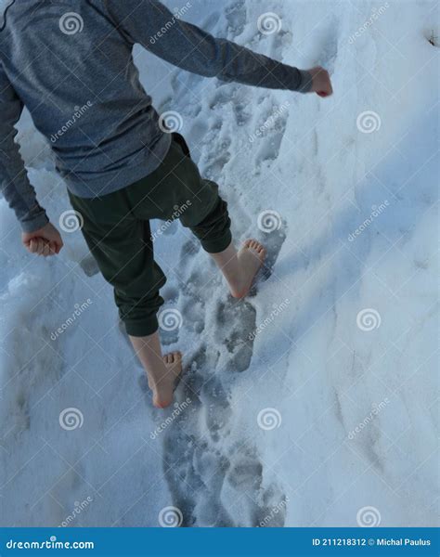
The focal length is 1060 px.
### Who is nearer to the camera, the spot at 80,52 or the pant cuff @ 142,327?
the spot at 80,52

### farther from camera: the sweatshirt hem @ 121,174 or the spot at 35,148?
the spot at 35,148

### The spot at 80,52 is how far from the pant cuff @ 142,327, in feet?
approx. 3.0 feet

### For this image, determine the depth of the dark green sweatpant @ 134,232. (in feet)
approx. 10.2 feet

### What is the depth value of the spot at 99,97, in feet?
approx. 9.3 feet

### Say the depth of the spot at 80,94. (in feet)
approx. 9.2 feet

